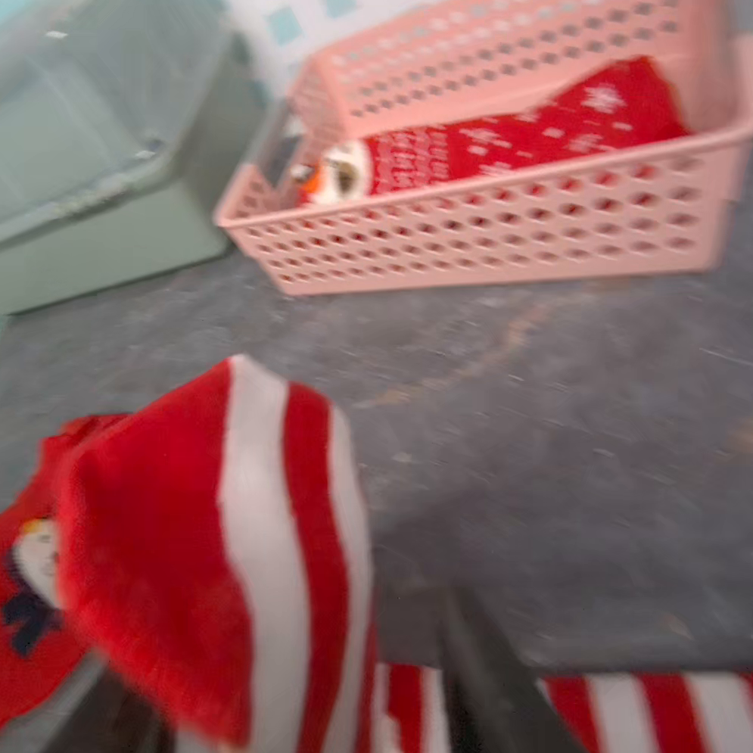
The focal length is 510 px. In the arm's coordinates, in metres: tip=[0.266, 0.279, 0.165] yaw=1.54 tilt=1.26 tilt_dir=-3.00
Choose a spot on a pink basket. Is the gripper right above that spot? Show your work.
Pink basket: at (620, 213)
Going straight down, the gripper lands at: (306, 638)
Error right in the picture ~ 0.120 m
Error up in the picture ~ 0.189 m
Picture right, in the arm's axes = (cos(yaw), sin(yaw)) = (cos(1.54), sin(1.54)) = (0.031, 1.000)
Picture up, in the arm's axes = (-sin(yaw), cos(yaw)) = (-1.000, 0.031)
Move = error right * picture right + error up * picture up = 0.120 * (0.031, 1.000) + 0.189 * (-1.000, 0.031) = (-0.185, 0.126) m
Target = tip + move = (0.266, 0.279) + (-0.185, 0.126) = (0.081, 0.405) m
Length of the move = sqrt((-0.185)**2 + 0.126**2) = 0.224 m
Lined up (within 0.02 m)? 0.224 >= 0.02, so no
